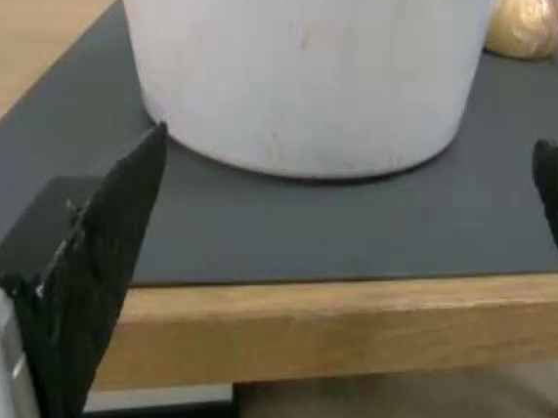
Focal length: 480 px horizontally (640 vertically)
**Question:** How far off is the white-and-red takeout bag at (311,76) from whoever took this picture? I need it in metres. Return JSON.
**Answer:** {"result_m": null}

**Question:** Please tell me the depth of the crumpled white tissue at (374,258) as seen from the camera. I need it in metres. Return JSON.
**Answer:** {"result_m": null}

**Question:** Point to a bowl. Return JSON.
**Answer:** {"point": [303, 16]}

